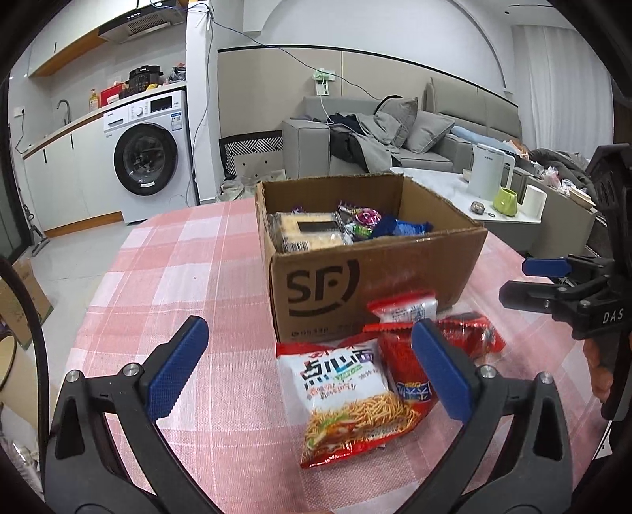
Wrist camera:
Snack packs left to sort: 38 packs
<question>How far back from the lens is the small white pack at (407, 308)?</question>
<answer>About 0.211 m.</answer>
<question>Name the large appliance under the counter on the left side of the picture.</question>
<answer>It is a white front-loading washing machine.</answer>
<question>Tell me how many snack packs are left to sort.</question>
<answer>There are 38 packs left to sort.</answer>
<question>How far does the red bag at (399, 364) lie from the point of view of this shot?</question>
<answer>About 0.163 m.</answer>
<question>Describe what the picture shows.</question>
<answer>An open gripper faces a cardboard box of packaged snacks and several snack bags on a pink checked tablecloth, with a sofa and a kitchen area with a washing machine behind.</answer>
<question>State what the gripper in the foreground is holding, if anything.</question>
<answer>Nothing; its jaws are open.</answer>
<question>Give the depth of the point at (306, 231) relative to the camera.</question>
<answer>About 0.265 m.</answer>
